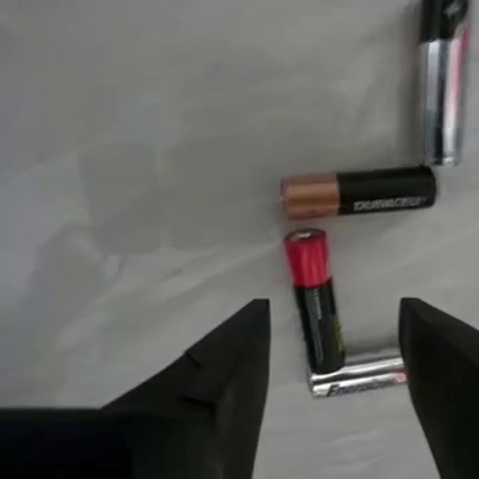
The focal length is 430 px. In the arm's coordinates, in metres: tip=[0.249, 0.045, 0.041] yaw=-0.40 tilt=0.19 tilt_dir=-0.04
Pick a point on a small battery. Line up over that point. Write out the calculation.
Small battery: pixel (305, 244)
Where the gripper would land: (306, 276)
Error right in the picture: about -0.001 m
Error up in the picture: about 0.012 m
Picture right, in the arm's axes = (cos(yaw), sin(yaw)) = (cos(-0.40), sin(-0.40)) = (0.921, -0.389)
Picture up, in the arm's axes = (-sin(yaw), cos(yaw)) = (0.389, 0.921)
Move = error right * picture right + error up * picture up = -0.001 * (0.921, -0.389) + 0.012 * (0.389, 0.921) = (0.004, 0.011) m
Target = tip + move = (0.249, 0.045) + (0.004, 0.011) = (0.253, 0.056) m
Length of the move = sqrt(0.004^2 + 0.011^2) = 0.012 m
Lined up before the move (within 0.02 m)? 0.012 < 0.02, so yes
